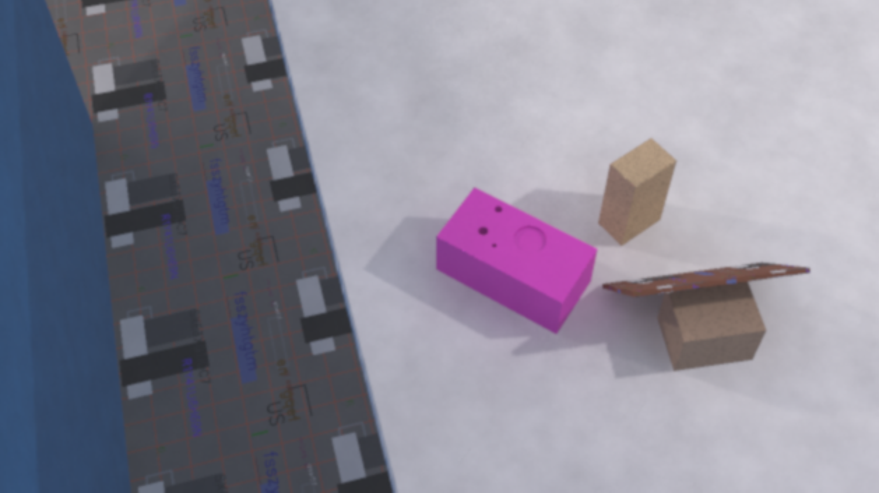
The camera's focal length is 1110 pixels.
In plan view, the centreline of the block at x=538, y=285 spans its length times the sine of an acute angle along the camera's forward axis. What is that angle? ~32°.
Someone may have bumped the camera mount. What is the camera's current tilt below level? ~56°.
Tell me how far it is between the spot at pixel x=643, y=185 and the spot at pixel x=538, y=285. ~13 centimeters.
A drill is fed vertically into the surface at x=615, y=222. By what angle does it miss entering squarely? ~90°.
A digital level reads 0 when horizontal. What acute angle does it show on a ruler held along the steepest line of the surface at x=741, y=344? ~90°.
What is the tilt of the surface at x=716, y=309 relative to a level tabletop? ~0°.
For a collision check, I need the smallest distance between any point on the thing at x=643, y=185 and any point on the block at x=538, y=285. ~5 centimeters.
